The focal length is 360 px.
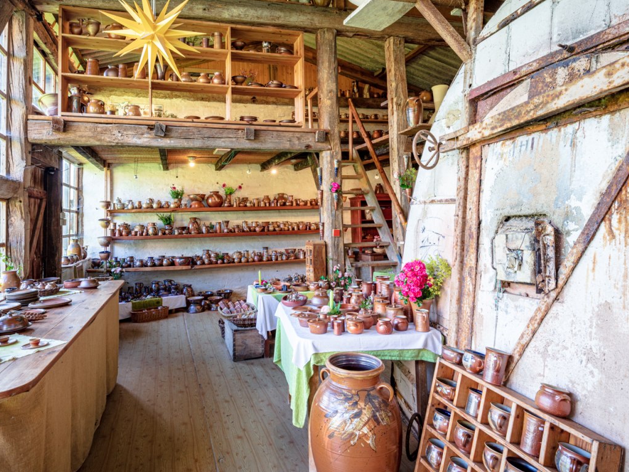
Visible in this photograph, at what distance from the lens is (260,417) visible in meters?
3.00

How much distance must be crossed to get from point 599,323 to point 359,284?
8.92ft

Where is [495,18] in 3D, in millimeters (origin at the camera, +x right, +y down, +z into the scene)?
(1215, -1478, 2478)

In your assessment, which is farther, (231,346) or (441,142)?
(231,346)

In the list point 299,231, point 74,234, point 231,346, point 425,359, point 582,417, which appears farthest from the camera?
point 299,231

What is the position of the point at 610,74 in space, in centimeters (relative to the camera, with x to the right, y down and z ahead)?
(121, -67, 155)

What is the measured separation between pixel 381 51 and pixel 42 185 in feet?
20.2

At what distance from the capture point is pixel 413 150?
2454 millimetres

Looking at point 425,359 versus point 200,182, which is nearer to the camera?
point 425,359

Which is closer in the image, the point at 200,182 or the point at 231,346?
the point at 231,346

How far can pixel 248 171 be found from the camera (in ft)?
25.3

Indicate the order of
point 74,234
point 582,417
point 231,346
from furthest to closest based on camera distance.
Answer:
point 74,234 → point 231,346 → point 582,417

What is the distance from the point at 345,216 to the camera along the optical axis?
8.72 meters

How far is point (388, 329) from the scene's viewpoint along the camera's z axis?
8.48ft

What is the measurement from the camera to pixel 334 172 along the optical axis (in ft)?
16.3

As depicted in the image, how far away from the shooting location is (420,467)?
6.95ft

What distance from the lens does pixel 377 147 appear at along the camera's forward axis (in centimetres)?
639

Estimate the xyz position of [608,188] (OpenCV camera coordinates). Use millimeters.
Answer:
(1278, -211, 1654)

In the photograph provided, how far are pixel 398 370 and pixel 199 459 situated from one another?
1.72m

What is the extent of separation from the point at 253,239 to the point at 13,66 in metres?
4.91

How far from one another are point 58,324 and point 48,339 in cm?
37

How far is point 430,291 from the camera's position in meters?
2.82

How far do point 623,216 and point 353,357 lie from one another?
1490mm
